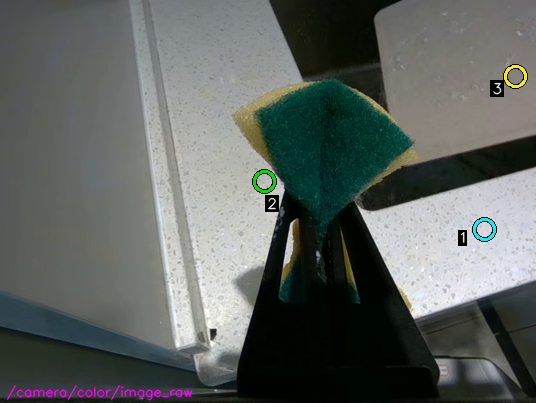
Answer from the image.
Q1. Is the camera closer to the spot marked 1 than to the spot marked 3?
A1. yes

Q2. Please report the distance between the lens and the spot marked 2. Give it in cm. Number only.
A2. 35.2

